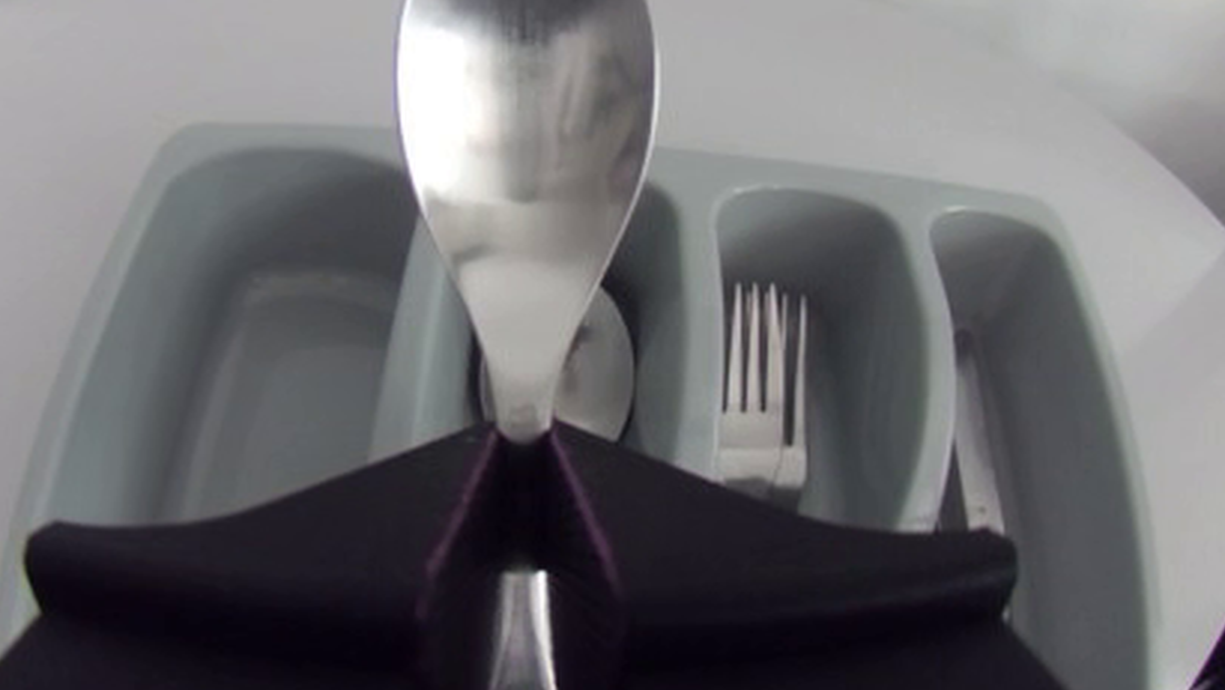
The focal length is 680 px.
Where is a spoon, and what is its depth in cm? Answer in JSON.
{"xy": [530, 61], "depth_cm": 9.2}
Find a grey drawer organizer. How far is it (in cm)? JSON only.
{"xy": [270, 350], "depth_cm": 20.0}
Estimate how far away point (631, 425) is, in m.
0.179
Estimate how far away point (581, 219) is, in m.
0.095
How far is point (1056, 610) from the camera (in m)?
0.133
